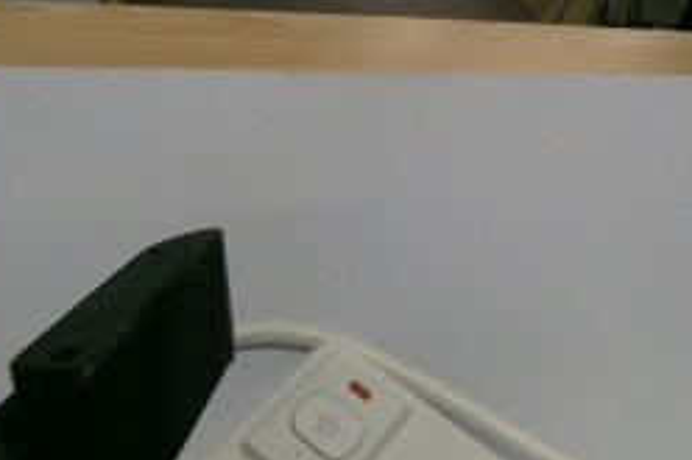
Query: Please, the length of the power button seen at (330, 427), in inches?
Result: 0.7
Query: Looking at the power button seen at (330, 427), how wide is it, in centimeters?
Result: 1.2
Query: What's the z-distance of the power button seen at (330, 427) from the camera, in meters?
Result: 0.159
